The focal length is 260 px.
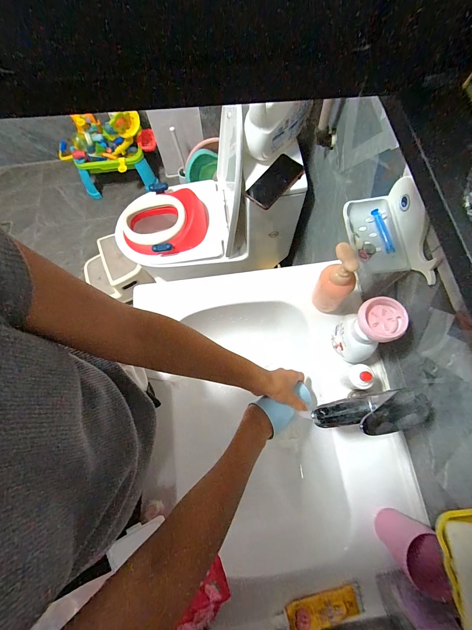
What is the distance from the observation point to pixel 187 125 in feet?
3.897

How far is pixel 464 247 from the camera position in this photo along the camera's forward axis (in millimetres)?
307

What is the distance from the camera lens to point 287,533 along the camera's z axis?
459 mm

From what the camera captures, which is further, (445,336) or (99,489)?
(445,336)

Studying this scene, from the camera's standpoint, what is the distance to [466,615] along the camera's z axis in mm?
263

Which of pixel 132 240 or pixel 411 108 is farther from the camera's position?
pixel 132 240

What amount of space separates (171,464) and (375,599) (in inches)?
14.60

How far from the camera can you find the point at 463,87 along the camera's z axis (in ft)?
0.708

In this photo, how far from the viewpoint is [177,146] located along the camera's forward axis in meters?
1.368

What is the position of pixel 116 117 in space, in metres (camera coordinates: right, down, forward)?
(-0.552, -0.909, 1.215)

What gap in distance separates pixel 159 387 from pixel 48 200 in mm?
1663

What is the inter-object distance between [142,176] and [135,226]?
56.4 cm

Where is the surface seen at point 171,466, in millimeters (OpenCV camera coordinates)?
(-115, 270, 470)

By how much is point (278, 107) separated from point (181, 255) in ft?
1.868

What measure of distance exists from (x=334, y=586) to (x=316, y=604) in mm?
35

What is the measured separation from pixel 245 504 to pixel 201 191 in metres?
1.004

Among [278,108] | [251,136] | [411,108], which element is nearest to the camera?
[411,108]

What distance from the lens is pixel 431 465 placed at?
401 millimetres

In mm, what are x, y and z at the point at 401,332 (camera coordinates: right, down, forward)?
(229, 24, 364)

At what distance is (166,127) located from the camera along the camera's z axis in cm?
121.2

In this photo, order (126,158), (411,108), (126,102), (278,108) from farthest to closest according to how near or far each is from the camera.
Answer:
(126,158)
(278,108)
(411,108)
(126,102)

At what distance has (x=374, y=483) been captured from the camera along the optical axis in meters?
0.472

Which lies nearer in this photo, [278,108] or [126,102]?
[126,102]
